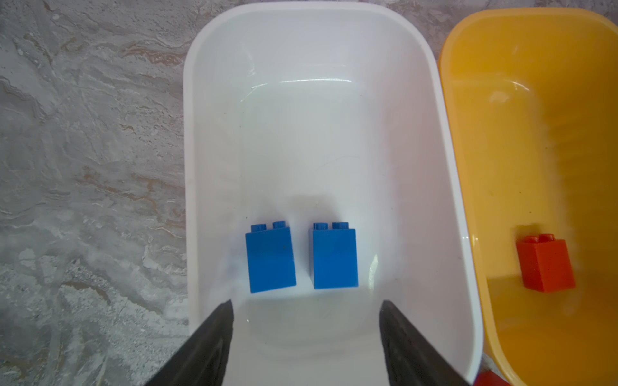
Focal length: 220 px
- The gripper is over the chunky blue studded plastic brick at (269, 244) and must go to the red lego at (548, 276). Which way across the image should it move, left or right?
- right
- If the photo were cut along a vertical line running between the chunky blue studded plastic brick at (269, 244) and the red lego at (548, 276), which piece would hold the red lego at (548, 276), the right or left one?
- right
